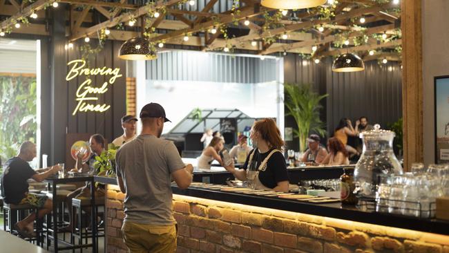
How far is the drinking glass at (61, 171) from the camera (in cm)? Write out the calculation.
Opposite edges: (60, 163), (61, 178)
Actual size ~ 19.5 cm
Apparent size = sqrt((61 - 60)**2 + (178 - 163)**2) = 15 px
Focal length ~ 650 px
Distance from the camera = focal length * actual size / apparent size = 650 * 19.5 / 15 = 845.0 cm
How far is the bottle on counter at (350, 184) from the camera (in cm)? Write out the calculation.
Opposite edges: (343, 169), (350, 205)
Actual size ~ 20.7 cm
Apparent size = sqrt((350 - 343)**2 + (205 - 169)**2) = 37 px
Distance from the camera = focal length * actual size / apparent size = 650 * 20.7 / 37 = 363.6 cm
